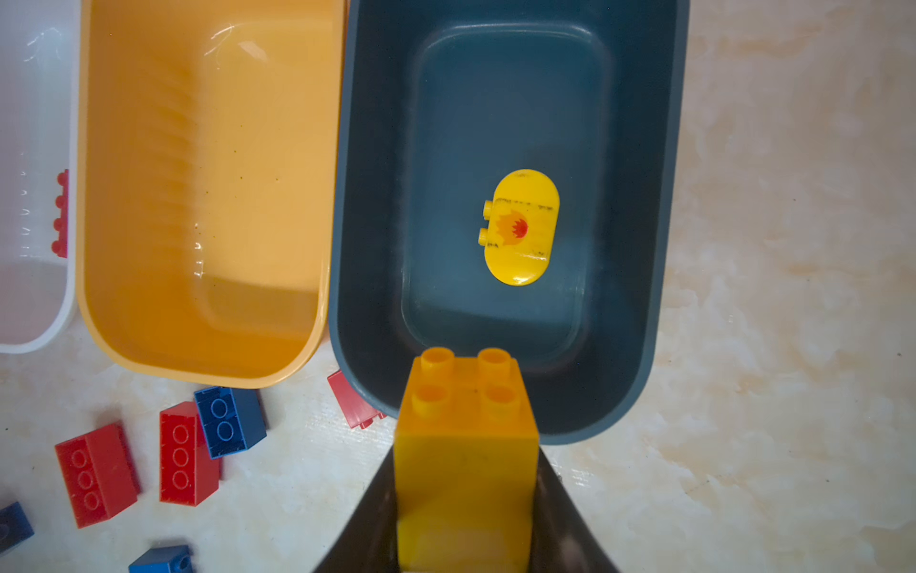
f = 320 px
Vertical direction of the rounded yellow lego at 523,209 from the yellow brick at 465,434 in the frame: up
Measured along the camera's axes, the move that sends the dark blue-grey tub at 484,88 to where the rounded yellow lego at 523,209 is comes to 0.020 metres right, 0.084 metres down and 0.034 metres back.
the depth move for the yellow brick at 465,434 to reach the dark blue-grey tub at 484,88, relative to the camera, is farther
